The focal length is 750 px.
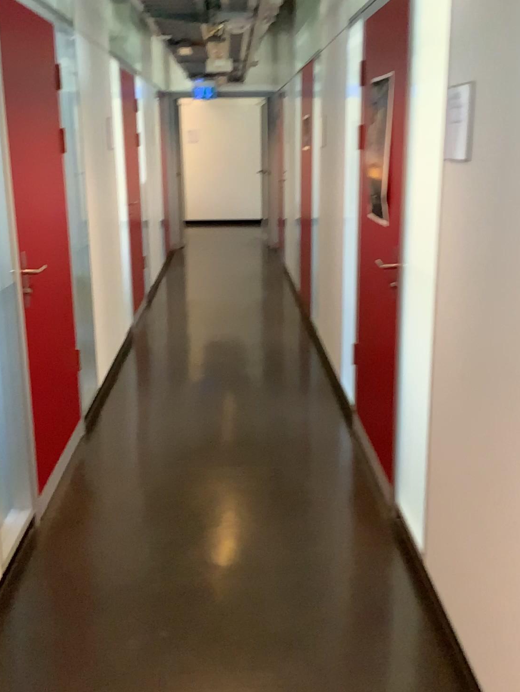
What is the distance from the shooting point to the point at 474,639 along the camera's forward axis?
81.0 inches

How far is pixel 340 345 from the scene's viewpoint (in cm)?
444

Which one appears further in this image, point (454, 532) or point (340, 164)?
point (340, 164)

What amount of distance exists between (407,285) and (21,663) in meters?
1.78

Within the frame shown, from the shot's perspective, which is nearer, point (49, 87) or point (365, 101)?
point (365, 101)

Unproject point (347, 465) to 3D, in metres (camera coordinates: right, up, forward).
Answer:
(0.43, -0.59, 3.74)

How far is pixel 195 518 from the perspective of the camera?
3220mm

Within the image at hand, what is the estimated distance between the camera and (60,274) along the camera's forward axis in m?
3.75

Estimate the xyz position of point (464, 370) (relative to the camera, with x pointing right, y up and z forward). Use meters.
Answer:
(0.58, -0.07, 2.15)

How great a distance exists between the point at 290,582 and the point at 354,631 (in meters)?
0.35

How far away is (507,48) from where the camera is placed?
1728 millimetres

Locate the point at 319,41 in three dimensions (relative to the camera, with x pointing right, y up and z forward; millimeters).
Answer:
(381, 1956, 4743)

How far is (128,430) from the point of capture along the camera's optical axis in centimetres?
418

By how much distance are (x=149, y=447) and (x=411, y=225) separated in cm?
199

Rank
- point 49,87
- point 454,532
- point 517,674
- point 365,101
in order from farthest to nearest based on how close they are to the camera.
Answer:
point 49,87 > point 365,101 > point 454,532 > point 517,674

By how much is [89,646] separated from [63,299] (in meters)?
1.89

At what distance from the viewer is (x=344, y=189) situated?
4254mm

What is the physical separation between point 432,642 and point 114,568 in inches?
46.3

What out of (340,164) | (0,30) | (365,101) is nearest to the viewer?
(0,30)

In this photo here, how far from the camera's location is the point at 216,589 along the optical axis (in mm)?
2720

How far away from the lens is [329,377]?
4941mm

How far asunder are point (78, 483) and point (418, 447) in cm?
173
